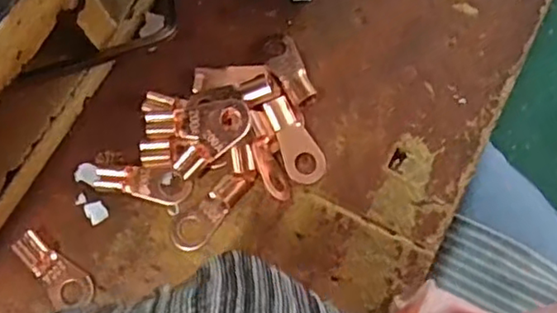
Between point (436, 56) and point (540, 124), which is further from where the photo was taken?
point (540, 124)

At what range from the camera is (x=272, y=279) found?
16.2 cm

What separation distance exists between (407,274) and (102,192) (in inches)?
5.49

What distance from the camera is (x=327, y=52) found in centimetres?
30.0

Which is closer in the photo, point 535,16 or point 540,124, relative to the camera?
point 535,16

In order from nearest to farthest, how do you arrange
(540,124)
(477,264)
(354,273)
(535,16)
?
(354,273), (535,16), (477,264), (540,124)

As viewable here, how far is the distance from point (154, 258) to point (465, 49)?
0.173 meters

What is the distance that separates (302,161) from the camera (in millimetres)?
284

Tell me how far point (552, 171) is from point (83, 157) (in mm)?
859

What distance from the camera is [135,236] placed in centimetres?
28.2

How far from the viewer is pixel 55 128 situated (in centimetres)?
28.5

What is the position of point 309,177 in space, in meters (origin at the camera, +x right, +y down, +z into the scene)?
(0.014, 0.009, 0.283)

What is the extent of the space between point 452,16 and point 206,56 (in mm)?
120

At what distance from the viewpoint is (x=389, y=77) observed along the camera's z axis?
0.970 ft

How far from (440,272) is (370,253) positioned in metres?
0.227

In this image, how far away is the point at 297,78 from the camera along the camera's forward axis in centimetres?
29.2

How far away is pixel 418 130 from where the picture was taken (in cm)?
28.8

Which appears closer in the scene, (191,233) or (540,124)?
(191,233)

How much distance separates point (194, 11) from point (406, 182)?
0.130 meters

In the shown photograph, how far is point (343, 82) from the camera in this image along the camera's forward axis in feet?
0.968

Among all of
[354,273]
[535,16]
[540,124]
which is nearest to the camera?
[354,273]

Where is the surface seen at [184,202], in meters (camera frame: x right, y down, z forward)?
(-0.042, 0.021, 0.284)

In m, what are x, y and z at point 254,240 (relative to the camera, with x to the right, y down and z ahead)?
(-0.010, 0.038, 0.280)
